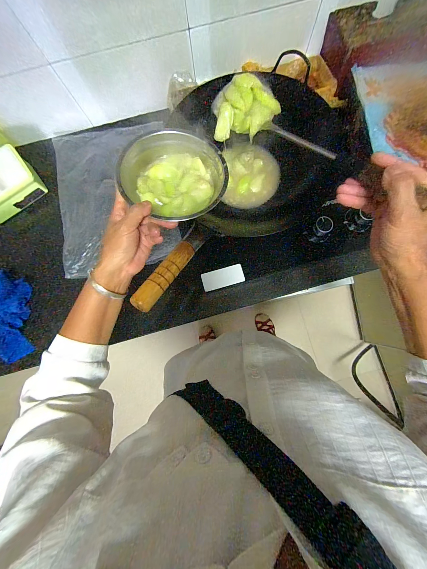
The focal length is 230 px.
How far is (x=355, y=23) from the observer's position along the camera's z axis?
502 millimetres

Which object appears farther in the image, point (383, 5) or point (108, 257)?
point (383, 5)

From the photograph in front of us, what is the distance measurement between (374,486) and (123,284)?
33.4 cm

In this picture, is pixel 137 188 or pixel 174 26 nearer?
pixel 137 188

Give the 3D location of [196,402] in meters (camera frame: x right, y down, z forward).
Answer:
(-0.018, 0.127, 0.252)

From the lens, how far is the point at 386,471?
191mm

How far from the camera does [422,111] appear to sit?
0.480m

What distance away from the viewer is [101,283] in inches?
11.91

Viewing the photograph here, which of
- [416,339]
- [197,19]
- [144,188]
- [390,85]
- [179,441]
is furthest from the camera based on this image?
[390,85]

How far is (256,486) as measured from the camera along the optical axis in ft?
0.566

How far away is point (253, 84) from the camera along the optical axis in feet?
1.181

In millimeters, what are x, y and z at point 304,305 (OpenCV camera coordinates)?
(545, 117, 1328)

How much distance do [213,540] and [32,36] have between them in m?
0.774

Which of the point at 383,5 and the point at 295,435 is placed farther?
the point at 383,5

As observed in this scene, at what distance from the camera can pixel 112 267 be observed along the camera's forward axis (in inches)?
11.86

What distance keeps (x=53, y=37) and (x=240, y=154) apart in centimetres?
42.8

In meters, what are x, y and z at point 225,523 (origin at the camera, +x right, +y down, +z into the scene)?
(0.008, 0.157, 0.156)

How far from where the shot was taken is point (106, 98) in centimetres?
57.2

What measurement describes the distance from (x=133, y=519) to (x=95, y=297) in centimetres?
22.8

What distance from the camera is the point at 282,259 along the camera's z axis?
56.6 cm

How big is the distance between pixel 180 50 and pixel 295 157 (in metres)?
0.364

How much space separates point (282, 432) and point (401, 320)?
219 millimetres

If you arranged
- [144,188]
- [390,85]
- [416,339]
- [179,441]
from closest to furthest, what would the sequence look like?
[179,441], [416,339], [144,188], [390,85]
